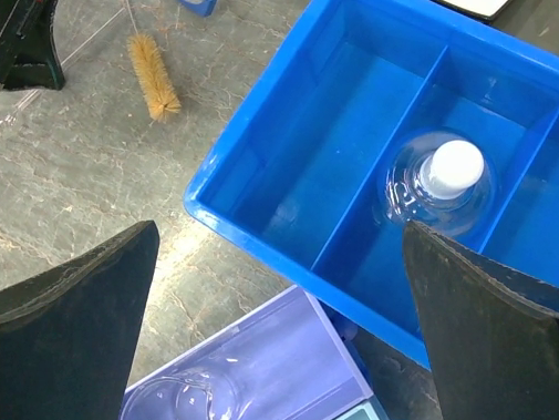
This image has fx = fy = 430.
1. From where this photo was taken, how far away is the white stopper? Measure in m. Tell me briefly.
About 0.231m.
2. how wide the white stopper is? Measure in m. Answer in a sentence.
I'd say 0.026m.
